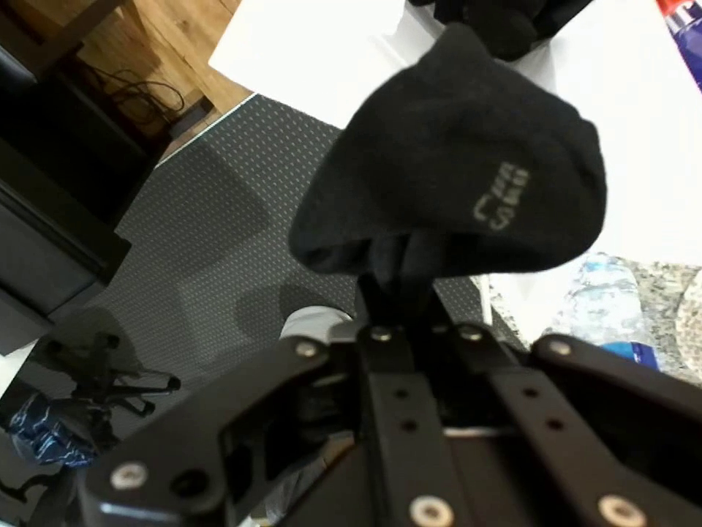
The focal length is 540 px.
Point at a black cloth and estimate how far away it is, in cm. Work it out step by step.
Pixel: (453, 161)
Edges: (389, 289), (541, 89)
Span in the image = √((541 - 389)² + (289 - 89)²) = 251 px
True span ≈ 6.3 cm
Depth = focal length · true span / span in the image = 540 · 6.3 / 251 = 13.6 cm
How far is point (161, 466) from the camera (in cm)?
8.6
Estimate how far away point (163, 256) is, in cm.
207.9
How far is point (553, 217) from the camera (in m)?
0.128
